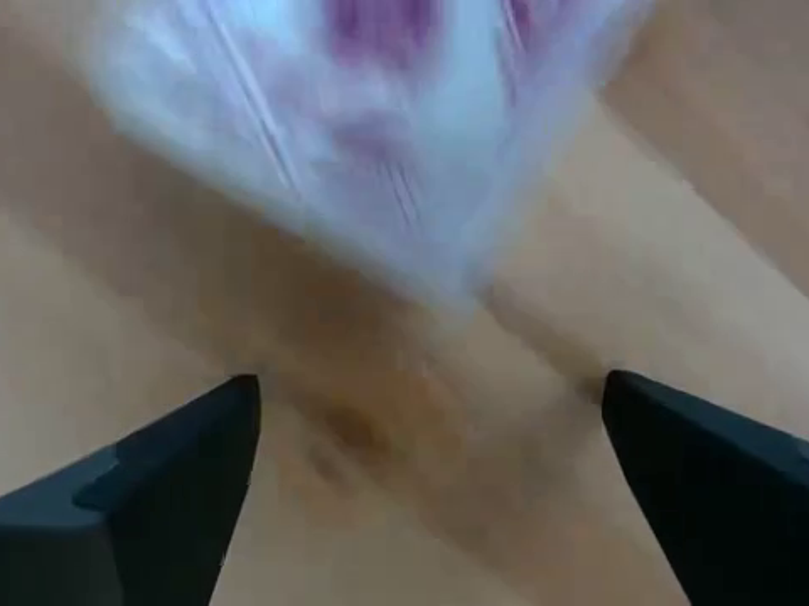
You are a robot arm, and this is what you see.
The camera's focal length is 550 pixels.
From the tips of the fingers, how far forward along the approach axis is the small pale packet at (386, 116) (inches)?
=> 0.5 inches
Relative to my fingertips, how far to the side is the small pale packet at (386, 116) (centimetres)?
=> left 1.1 centimetres
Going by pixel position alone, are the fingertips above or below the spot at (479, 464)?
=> above
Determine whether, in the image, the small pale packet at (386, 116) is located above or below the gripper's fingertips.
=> above
